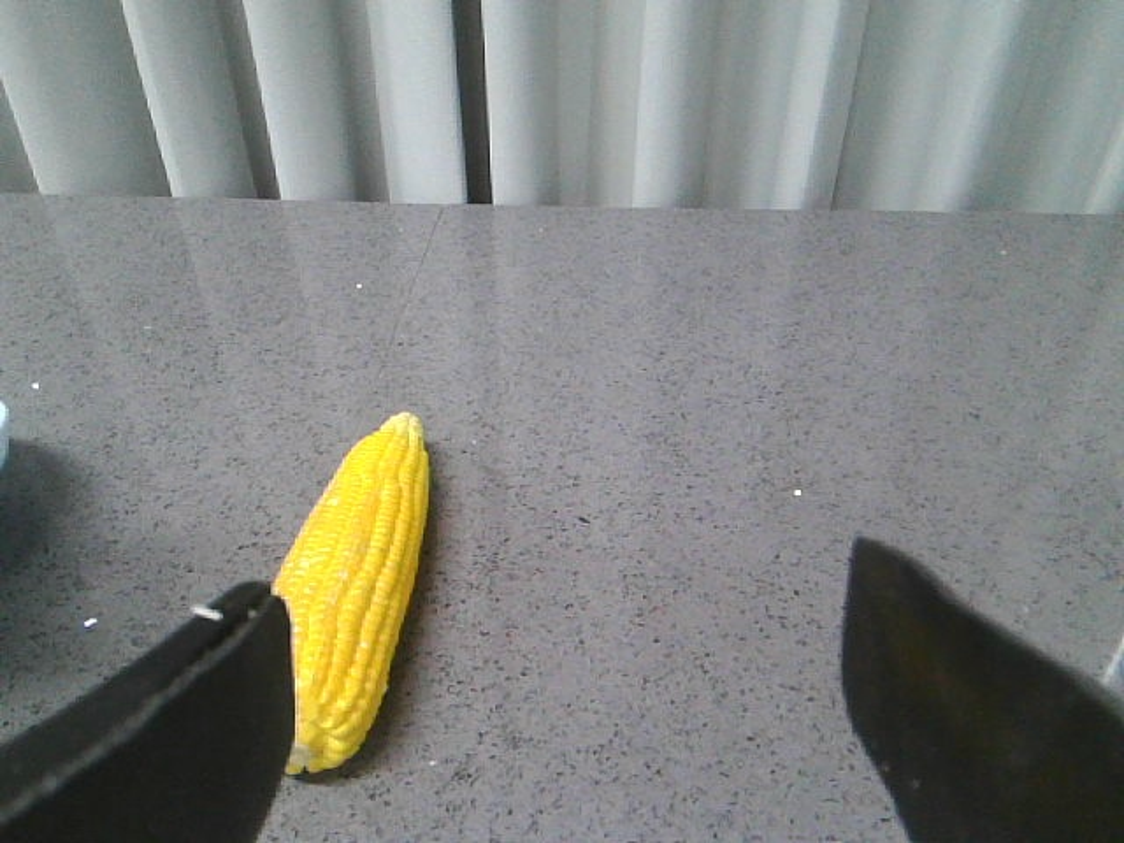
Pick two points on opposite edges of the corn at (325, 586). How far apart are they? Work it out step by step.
Physical size ≈ 4.8 cm
Endpoints: (278, 574), (404, 607)
Size in the image = √((404 - 278)² + (607 - 574)²) = 130 px
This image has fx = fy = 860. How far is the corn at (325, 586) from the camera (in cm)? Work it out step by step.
Distance from the camera = focal length × physical size / size in the image = 860 × 4.8 / 130 = 31.8 cm
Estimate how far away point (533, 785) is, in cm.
30.4
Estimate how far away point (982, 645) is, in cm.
8.9
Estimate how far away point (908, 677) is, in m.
0.10
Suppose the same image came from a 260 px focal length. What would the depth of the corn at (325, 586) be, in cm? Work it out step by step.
Distance from the camera = focal length × physical size / size in the image = 260 × 4.8 / 130 = 9.6 cm
